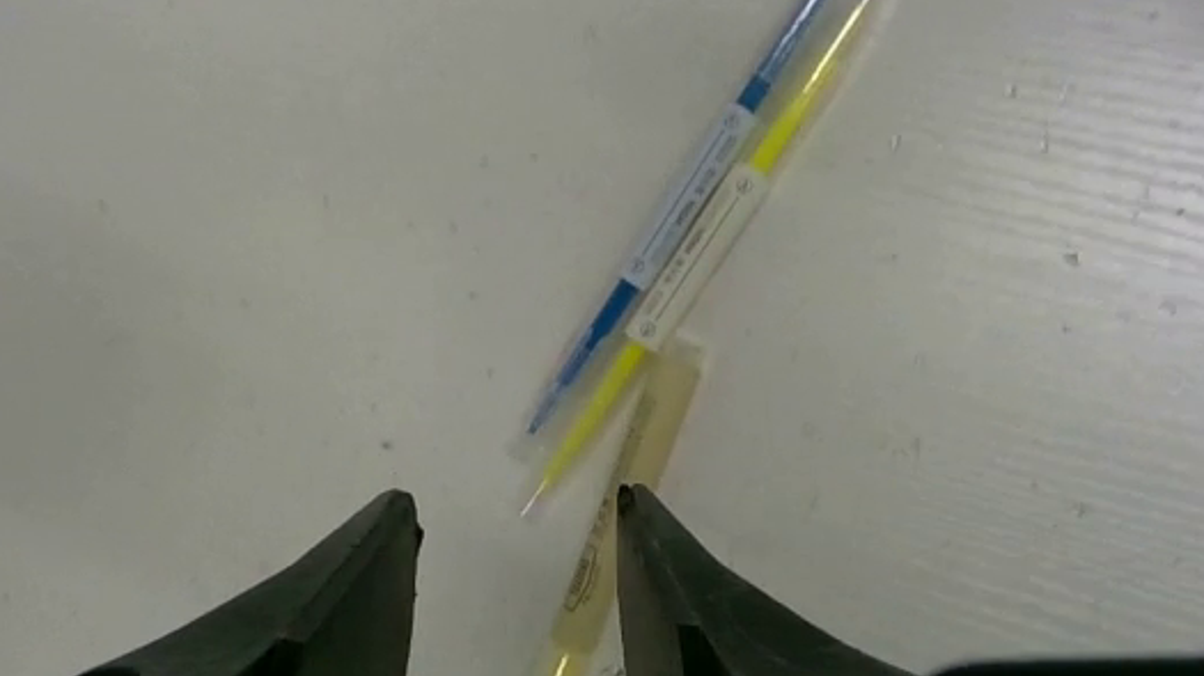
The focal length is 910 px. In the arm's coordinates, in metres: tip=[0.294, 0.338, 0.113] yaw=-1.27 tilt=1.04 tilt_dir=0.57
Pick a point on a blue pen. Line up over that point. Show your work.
Blue pen: pixel (666, 246)
Where the gripper would land: (661, 500)
Offset right in the image ~ 0.006 m
Offset up in the image ~ 0.059 m
Image right, in the arm's axes = (cos(yaw), sin(yaw)) = (cos(-1.27), sin(-1.27)) = (0.296, -0.955)
Image up, in the arm's axes = (-sin(yaw), cos(yaw)) = (0.955, 0.296)
Move = offset right * image right + offset up * image up = 0.006 * (0.296, -0.955) + 0.059 * (0.955, 0.296) = (0.058, 0.012) m
Target = tip + move = (0.294, 0.338) + (0.058, 0.012) = (0.352, 0.350) m
Length of the move = sqrt(0.058**2 + 0.012**2) = 0.059 m
Lined up before moving (within 0.02 m)? 0.059 >= 0.02, so no
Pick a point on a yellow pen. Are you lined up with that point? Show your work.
Yellow pen: pixel (783, 134)
Where the gripper would land: (661, 500)
Offset right in the image ~ 0.034 m
Offset up in the image ~ 0.083 m
Image right, in the arm's axes = (cos(yaw), sin(yaw)) = (cos(-1.27), sin(-1.27)) = (0.296, -0.955)
Image up, in the arm's axes = (-sin(yaw), cos(yaw)) = (0.955, 0.296)
Move = offset right * image right + offset up * image up = 0.034 * (0.296, -0.955) + 0.083 * (0.955, 0.296) = (0.089, -0.008) m
Target = tip + move = (0.294, 0.338) + (0.089, -0.008) = (0.383, 0.330) m
Length of the move = sqrt(0.089**2 + (-0.008)**2) = 0.089 m
Lined up (within 0.02 m)? 0.089 >= 0.02, so no
